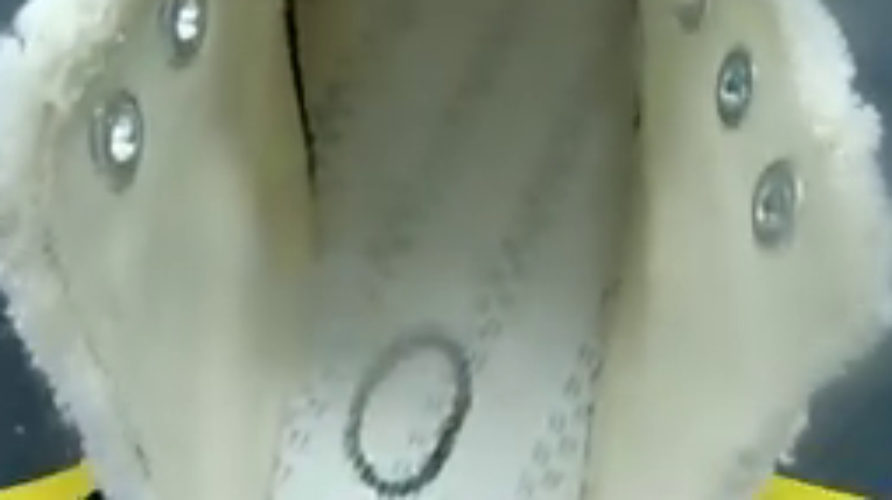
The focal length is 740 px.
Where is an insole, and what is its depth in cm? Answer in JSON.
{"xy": [459, 8], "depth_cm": 17.3}
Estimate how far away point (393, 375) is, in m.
0.145
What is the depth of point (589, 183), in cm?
16.1
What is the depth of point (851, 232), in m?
0.062
